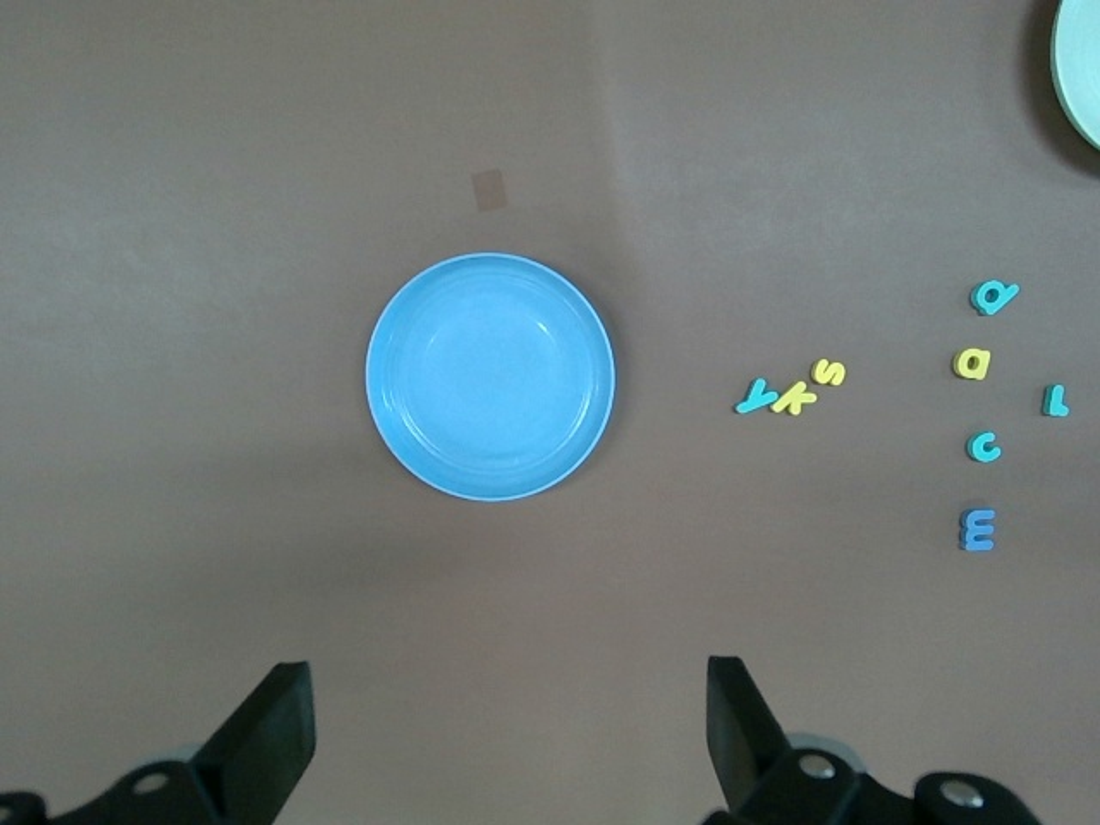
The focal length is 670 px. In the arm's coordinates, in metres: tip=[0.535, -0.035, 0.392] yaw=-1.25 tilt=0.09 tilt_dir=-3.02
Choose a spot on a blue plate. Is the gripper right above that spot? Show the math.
Blue plate: pixel (490, 361)
Going straight down, the gripper lands at: (551, 414)
Error right in the picture: about -0.049 m
Error up in the picture: about 0.044 m
Picture right, in the arm's axes = (cos(yaw), sin(yaw)) = (cos(-1.25), sin(-1.25)) = (0.315, -0.949)
Picture up, in the arm's axes = (-sin(yaw), cos(yaw)) = (0.949, 0.315)
Move = error right * picture right + error up * picture up = -0.049 * (0.315, -0.949) + 0.044 * (0.949, 0.315) = (0.026, 0.060) m
Goal = tip + move = (0.535, -0.035) + (0.026, 0.060) = (0.561, 0.025) m
Length of the move = sqrt(0.026^2 + 0.060^2) = 0.065 m
Lined up (within 0.02 m)? 0.065 >= 0.02, so no
